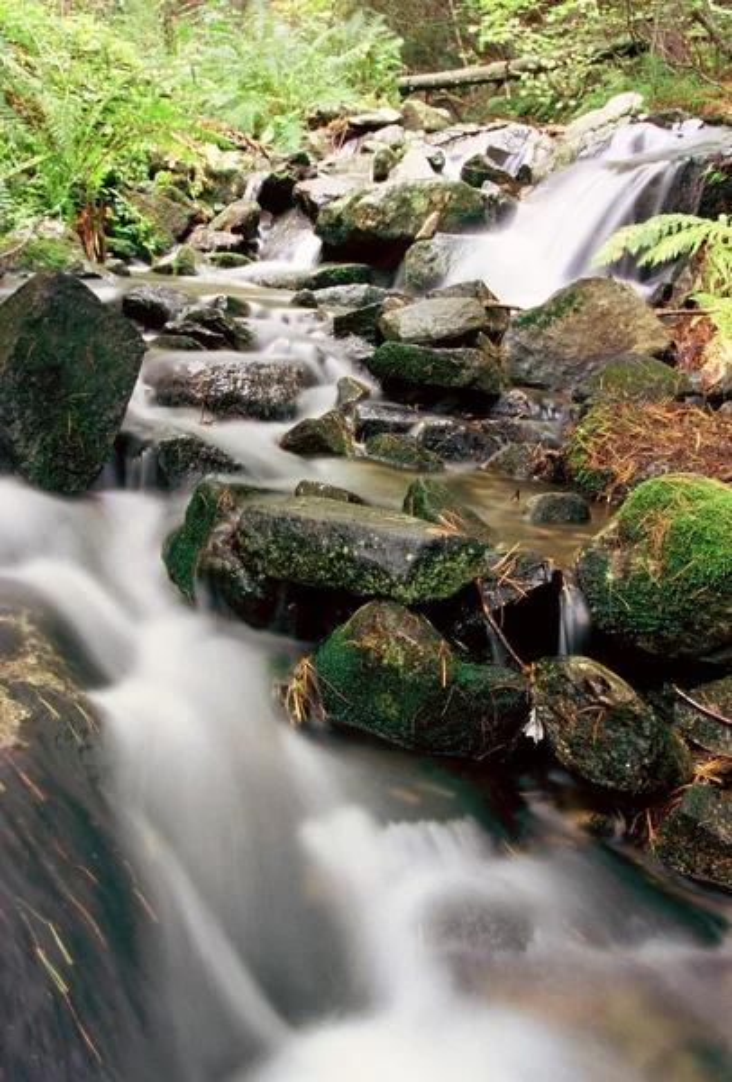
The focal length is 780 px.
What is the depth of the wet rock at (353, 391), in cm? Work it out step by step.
Opposite edges: (336, 392), (370, 392)
True span ≈ 25.3 cm
Span in pixels = 370 - 336 = 34 px
Depth = focal length * true span / span in pixels = 780 * 25.3 / 34 = 580.4 cm
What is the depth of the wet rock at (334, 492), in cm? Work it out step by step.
Opposite edges: (294, 490), (364, 500)
True span ≈ 33.0 cm
Span in pixels = sqrt((364 - 294)^2 + (500 - 490)^2) = 71 px
Depth = focal length * true span / span in pixels = 780 * 33.0 / 71 = 362.5 cm
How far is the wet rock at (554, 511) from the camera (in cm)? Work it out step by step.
Opposite edges: (525, 511), (590, 511)
True span ≈ 35.0 cm
Span in pixels = 590 - 525 = 65 px
Depth = focal length * true span / span in pixels = 780 * 35.0 / 65 = 420.0 cm
